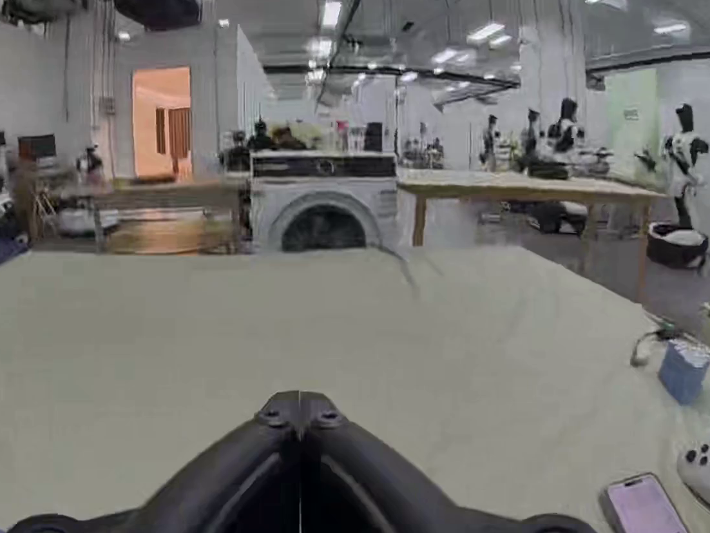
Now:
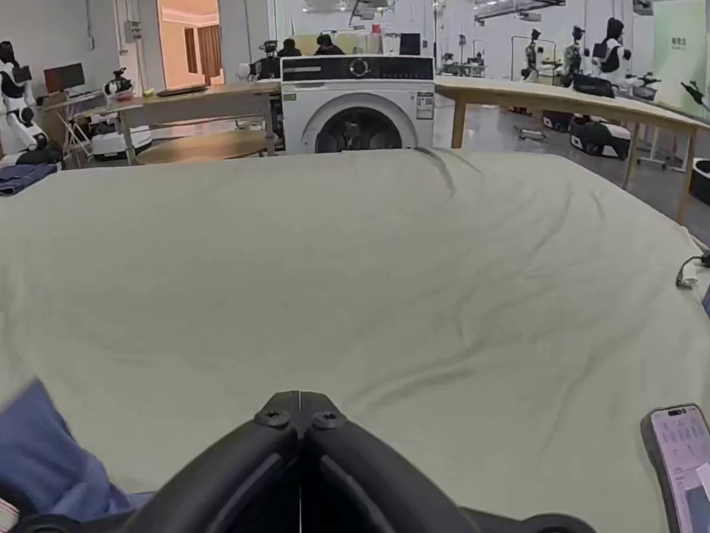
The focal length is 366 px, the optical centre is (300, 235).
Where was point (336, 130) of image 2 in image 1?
[303, 225]
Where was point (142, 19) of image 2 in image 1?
[117, 96]
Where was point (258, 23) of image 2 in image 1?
[227, 109]
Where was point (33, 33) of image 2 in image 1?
[11, 98]
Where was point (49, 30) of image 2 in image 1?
[27, 97]
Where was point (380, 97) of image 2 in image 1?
[345, 195]
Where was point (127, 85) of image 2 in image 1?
[98, 163]
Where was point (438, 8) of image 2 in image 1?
[399, 96]
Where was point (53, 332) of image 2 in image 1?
[40, 424]
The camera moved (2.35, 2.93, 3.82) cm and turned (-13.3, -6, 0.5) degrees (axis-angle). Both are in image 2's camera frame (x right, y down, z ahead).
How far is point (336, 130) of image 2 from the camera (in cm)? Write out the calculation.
In image 1: (303, 225)
Lens distortion: small
Corrected for the turn = (303, 225) rotated by (13.3, 6, -0.5) degrees = (342, 137)
Shift in y = 137 − 130 = 7 px, too small to triangulate
Depth by eye ≈ 138.7 cm
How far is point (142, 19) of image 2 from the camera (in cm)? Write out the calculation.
In image 1: (117, 96)
Lens distortion: too large to triangulate
Depth by eye ≈ 536.7 cm
